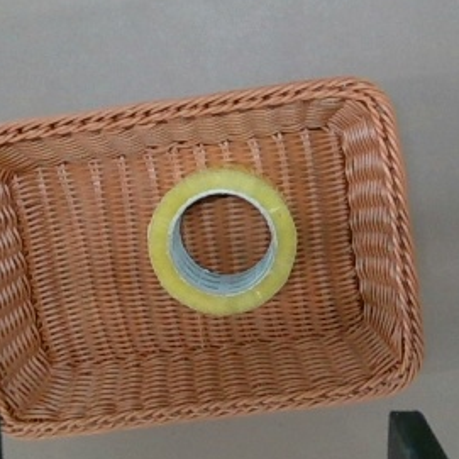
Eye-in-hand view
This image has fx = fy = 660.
(1) If the brown basket located at (82, 348) rested centered on top of the tape located at (205, 290), would it hide the tape located at (205, 290) from a camera looking straight down?
Solution: yes
(2) To remove the part of the brown basket located at (82, 348) from the shot by discarding one half, right or left, which half goes?
Solution: left
(3) If only a small saucer is free to put one down on, which would fit on it less easily, the tape located at (205, 290) or the brown basket located at (82, 348)?
Solution: the brown basket
